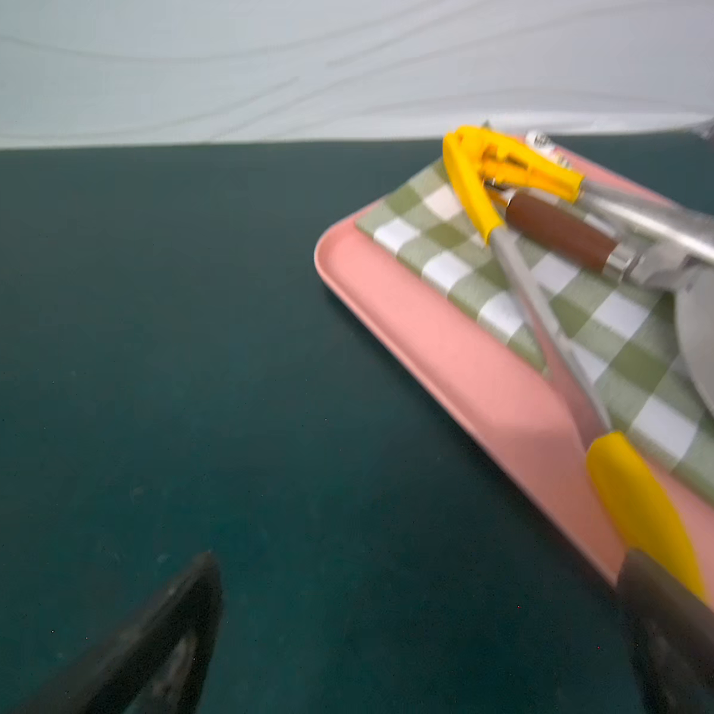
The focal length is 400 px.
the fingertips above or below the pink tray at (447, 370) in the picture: below
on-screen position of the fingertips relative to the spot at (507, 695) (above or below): above
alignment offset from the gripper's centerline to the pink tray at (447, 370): 18mm right, 22mm down
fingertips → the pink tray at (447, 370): 135mm
